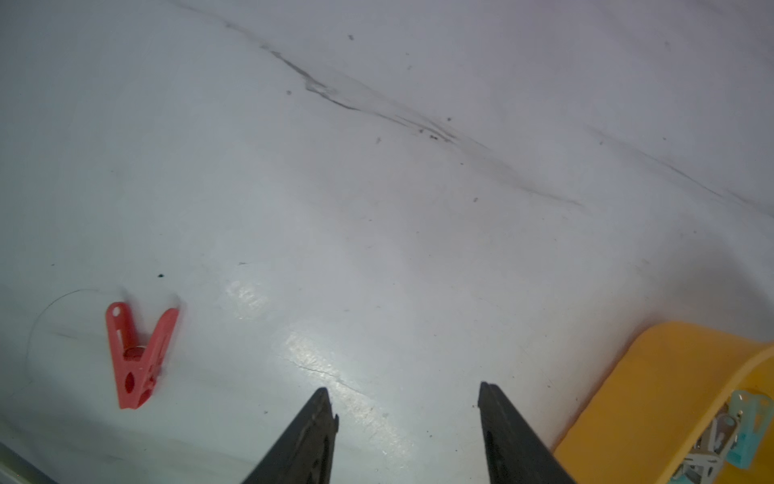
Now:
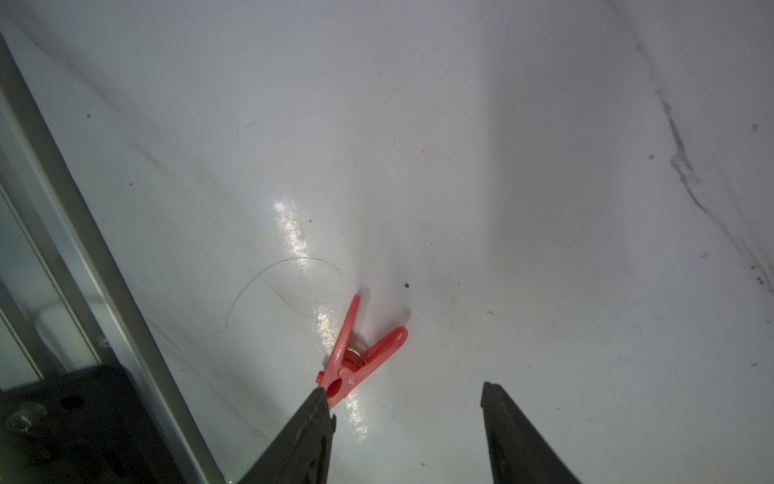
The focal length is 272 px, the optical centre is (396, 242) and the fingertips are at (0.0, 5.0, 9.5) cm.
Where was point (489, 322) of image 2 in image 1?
[246, 270]
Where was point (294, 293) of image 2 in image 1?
[72, 326]
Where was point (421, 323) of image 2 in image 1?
[189, 298]
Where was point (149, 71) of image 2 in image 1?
out of view
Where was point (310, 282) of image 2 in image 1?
[81, 311]
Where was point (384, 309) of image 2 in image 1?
[153, 302]
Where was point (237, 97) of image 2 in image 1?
out of view
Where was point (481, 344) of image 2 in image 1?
[248, 289]
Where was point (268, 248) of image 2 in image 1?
[31, 302]
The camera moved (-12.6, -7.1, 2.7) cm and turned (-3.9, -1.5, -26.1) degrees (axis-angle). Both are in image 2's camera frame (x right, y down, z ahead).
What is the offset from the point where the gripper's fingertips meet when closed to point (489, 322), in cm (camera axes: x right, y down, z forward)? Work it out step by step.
Match in image 1: (246, 270)
Lens distortion: small
Without the rotation = (246, 270) rotated by (3.9, 1.5, 26.1) degrees = (261, 185)
Shift in x = 261 - 489 = -228 px
Pixels from centre = 261 - 396 = -135 px
Depth = (focal length * move right - pixels from centre * move ahead) / shift = (272 * (-12.6) - (-135) * 2.7) / (-228) = (-3427.2 - (-364.5)) / (-228) = -3062.7 / (-228) = 13.4 cm
Right of the camera: about 4.6 cm
Down from the camera: about 3.8 cm
From the fingertips = (right, down, depth) - fingertips = (4.6, 3.8, 13.4) - (0.0, 5.0, 9.5) = (4.6, -1.2, 3.9) cm
Between the fingers? no
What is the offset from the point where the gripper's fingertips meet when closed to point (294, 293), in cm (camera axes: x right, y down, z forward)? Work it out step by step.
Match in image 1: (72, 326)
Lens distortion: small
Without the rotation = (72, 326) rotated by (3.9, 1.5, 26.1) degrees = (89, 161)
Shift in x = 89 - 294 = -205 px
Pixels from centre = 89 - 396 = -307 px
Depth = (focal length * move right - pixels from centre * move ahead) / shift = (272 * (-12.6) - (-307) * 2.7) / (-205) = (-3427.2 - (-828.9)) / (-205) = -2598.3 / (-205) = 12.7 cm
Right of the camera: about -4.8 cm
Down from the camera: about 2.2 cm
From the fingertips = (right, down, depth) - fingertips = (-4.8, 2.2, 12.7) - (0.0, 5.0, 9.5) = (-4.8, -2.8, 3.2) cm
Between the fingers? no
